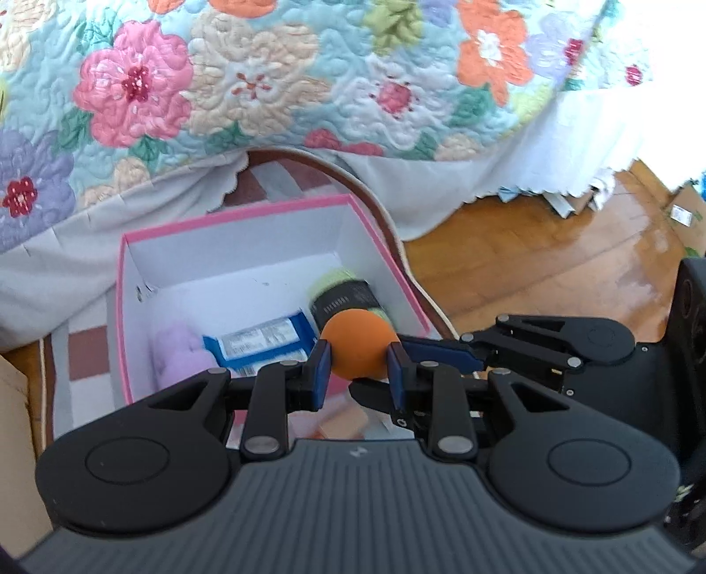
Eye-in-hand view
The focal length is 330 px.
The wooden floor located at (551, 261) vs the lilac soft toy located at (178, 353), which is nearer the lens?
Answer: lilac soft toy
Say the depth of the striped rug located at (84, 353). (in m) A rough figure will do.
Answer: 0.30
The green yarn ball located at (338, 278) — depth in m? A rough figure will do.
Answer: 0.37
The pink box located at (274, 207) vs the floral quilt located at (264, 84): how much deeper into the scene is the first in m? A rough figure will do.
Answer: 0.08
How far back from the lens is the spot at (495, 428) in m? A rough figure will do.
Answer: 0.08
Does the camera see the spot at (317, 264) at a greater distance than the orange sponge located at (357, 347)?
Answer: yep
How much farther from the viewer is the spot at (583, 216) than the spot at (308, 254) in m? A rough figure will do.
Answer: 0.34
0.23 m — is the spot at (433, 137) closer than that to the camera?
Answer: nope
